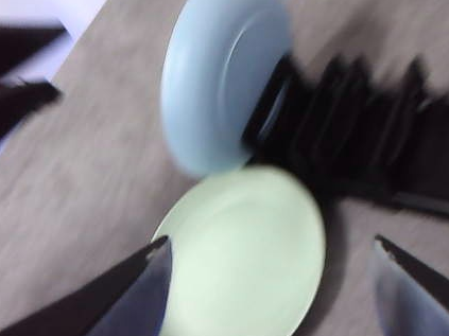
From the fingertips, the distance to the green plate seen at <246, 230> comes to 0.354 meters.
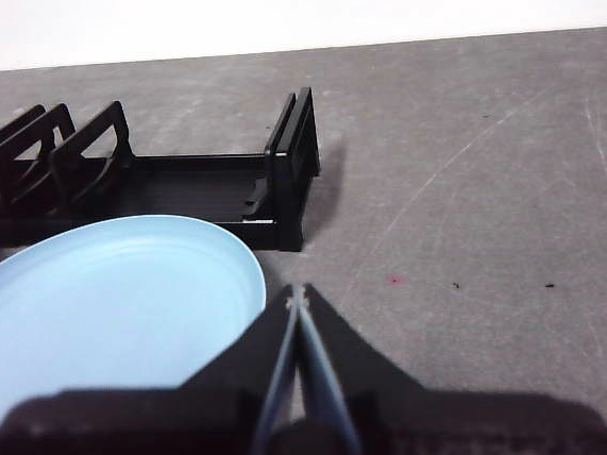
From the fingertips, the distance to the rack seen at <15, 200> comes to 0.346 meters.
